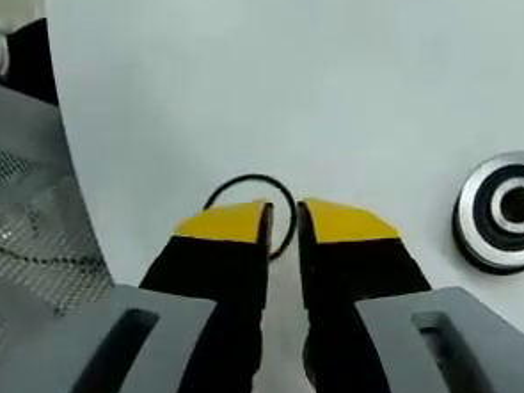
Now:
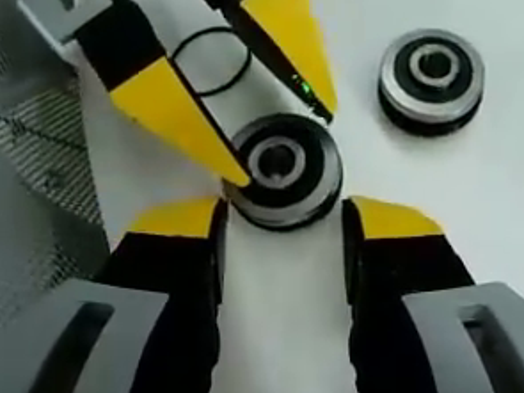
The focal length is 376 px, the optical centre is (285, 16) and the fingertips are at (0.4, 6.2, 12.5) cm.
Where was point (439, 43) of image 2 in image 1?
[520, 175]
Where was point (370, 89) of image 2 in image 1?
[443, 230]
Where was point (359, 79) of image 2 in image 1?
[432, 221]
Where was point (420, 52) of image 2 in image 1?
[501, 190]
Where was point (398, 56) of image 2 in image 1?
[478, 195]
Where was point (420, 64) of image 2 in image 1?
[501, 206]
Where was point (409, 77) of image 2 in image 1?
[490, 223]
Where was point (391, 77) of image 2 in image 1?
[471, 228]
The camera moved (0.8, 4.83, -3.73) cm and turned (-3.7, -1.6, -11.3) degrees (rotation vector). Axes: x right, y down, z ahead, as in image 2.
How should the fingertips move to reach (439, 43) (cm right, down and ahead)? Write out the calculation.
In image 1: (520, 175)
Lens distortion: too large to triangulate
Depth by eye: about 14.1 cm
Right of the camera: about 6.2 cm
Down from the camera: about 1.1 cm
From the fingertips = (right, down, depth) - fingertips = (6.2, 1.1, 14.1) - (0.4, 6.2, 12.5) = (5.8, -5.1, 1.6) cm
Between the fingers? no
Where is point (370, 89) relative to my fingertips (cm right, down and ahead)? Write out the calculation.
In image 1: (443, 230)
Lens distortion: too large to triangulate
Depth by eye: about 15.4 cm
Right of the camera: about 3.6 cm
Down from the camera: about 3.1 cm
From the fingertips = (right, down, depth) - fingertips = (3.6, 3.1, 15.4) - (0.4, 6.2, 12.5) = (3.2, -3.1, 2.9) cm
Between the fingers? no
